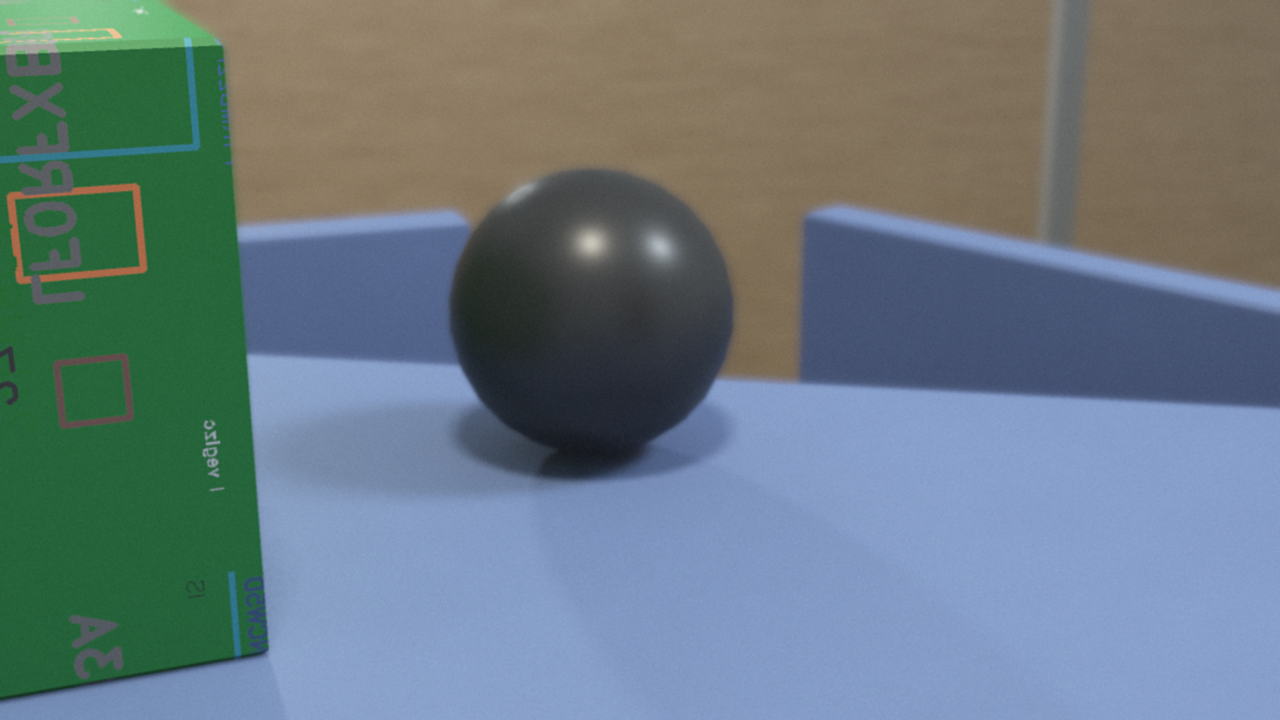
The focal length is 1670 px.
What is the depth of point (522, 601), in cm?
20.3
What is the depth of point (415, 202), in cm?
420.9
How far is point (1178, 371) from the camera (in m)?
0.351
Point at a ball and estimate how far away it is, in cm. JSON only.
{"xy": [591, 310], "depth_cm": 22.9}
